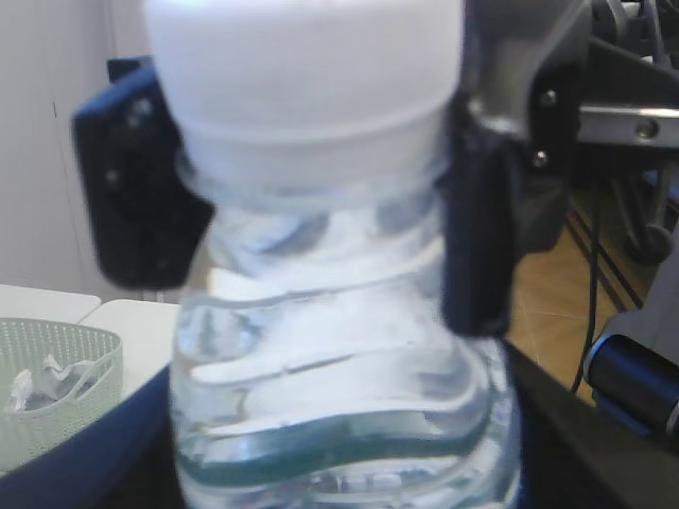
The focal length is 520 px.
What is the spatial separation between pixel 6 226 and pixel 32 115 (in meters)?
0.310

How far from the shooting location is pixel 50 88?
148.6cm

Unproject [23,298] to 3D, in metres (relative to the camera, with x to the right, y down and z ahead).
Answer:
(-0.527, 0.102, 0.877)

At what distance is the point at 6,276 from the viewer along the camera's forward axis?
1.444m

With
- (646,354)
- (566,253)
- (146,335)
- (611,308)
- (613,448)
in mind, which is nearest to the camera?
(613,448)

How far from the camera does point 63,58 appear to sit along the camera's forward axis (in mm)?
1521

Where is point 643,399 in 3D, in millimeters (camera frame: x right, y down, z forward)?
(280, 150, 486)

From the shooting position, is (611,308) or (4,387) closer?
(4,387)

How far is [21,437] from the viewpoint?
1.684ft

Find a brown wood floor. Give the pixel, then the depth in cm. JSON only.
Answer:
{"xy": [552, 287], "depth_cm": 265.5}

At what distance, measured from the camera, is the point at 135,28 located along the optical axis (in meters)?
1.698

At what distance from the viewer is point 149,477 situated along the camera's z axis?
0.259ft

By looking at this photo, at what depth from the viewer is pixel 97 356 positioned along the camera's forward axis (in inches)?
25.17

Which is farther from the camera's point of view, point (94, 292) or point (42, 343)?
point (94, 292)

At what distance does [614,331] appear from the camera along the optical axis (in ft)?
1.821

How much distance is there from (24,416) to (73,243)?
1337 mm

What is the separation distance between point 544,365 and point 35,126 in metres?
1.926

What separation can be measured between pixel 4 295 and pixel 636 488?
3.331 feet
